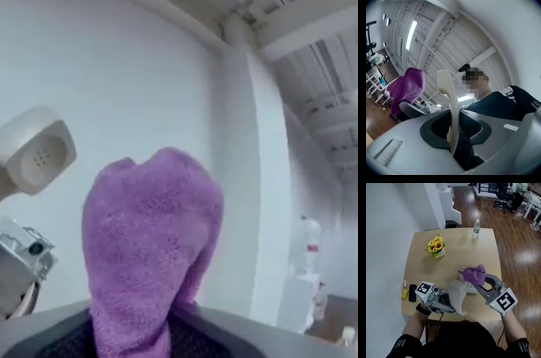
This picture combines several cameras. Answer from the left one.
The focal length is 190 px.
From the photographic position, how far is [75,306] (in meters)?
0.07

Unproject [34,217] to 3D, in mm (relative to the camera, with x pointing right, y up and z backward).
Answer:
(-533, -132, -576)

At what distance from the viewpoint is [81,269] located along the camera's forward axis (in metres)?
0.66

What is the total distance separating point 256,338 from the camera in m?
0.06

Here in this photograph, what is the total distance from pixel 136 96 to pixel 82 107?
0.31 metres

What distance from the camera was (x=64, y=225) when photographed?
64.9 centimetres

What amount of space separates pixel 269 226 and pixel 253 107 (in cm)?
79.0

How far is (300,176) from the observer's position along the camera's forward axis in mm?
2568

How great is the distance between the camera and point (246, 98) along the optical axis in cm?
136.4

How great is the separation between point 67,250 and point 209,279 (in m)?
0.90

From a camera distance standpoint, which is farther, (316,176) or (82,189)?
(316,176)

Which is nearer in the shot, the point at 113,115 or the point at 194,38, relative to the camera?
the point at 113,115

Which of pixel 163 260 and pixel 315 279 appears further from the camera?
pixel 315 279

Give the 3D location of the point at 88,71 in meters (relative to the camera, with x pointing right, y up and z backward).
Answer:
(-0.413, 0.543, -0.831)

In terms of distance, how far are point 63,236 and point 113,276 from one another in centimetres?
72.2

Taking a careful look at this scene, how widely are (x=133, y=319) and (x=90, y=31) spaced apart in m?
1.26

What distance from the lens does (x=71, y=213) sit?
0.68 m

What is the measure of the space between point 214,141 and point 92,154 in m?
0.84

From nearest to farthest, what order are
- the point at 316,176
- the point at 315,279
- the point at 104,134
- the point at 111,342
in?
the point at 111,342, the point at 104,134, the point at 315,279, the point at 316,176

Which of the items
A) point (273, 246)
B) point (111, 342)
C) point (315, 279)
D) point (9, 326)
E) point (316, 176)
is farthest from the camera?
point (316, 176)

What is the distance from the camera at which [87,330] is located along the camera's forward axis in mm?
65

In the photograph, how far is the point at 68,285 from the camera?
23.95 inches

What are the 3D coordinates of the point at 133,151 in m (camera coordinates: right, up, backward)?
(-0.216, 0.136, -0.920)
